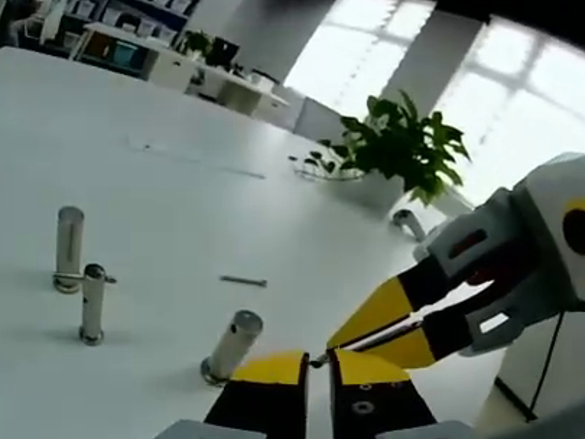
**depth of point 133,149
(in millimetres)**
I'd say 437 millimeters.

**closer one? point 96,80 / point 464,383**
Point 464,383.

**For this image, is point 106,256 less than 160 millimeters away from the camera? True or false?**
false

